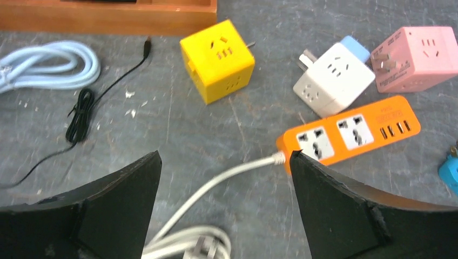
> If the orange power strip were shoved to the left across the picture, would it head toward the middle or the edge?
The middle.
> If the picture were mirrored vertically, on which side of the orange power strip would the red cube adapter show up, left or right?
Right.
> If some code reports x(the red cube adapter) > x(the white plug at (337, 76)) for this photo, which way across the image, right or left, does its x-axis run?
Right.
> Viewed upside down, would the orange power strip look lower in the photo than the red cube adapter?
No.
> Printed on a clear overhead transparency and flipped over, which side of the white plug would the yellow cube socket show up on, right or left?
Right.
